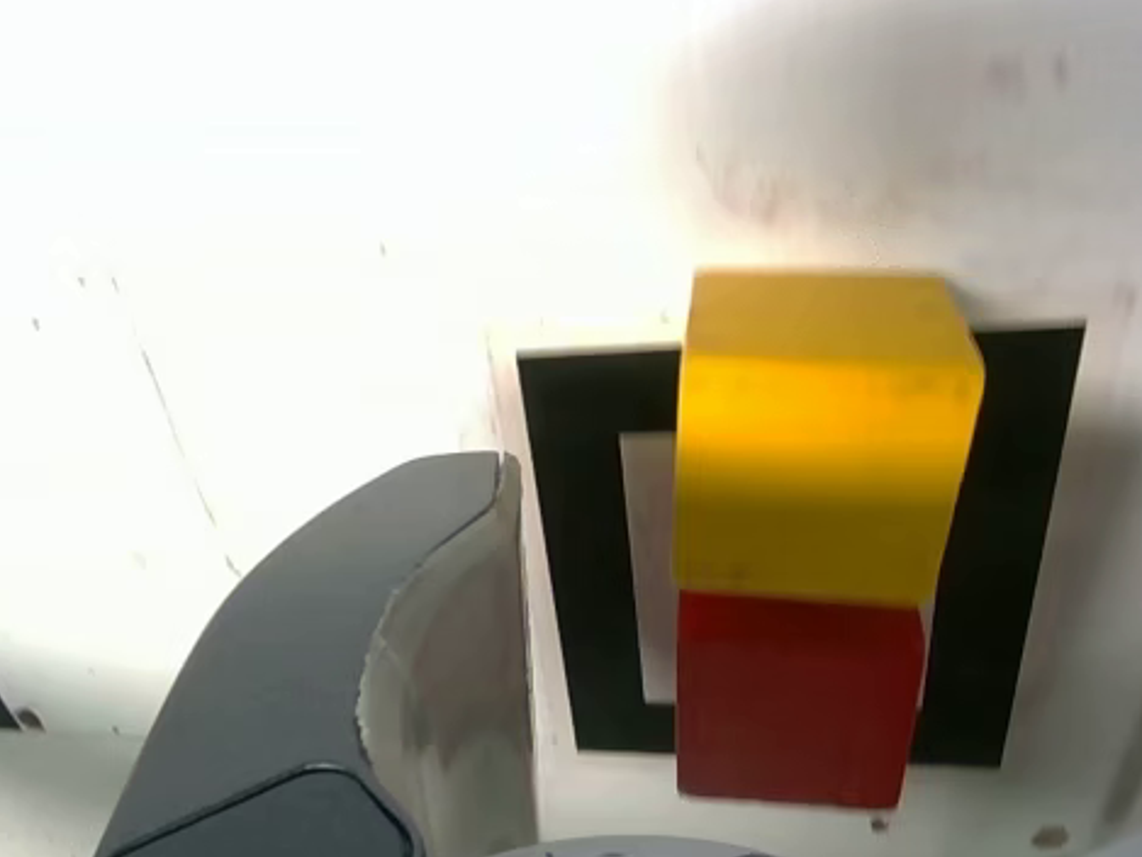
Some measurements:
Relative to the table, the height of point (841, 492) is 4.9 centimeters.
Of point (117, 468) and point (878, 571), point (117, 468) is lower.
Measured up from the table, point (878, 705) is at 5.0 centimeters.
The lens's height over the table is 16.6 centimeters.
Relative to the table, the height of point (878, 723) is 5.0 centimeters.
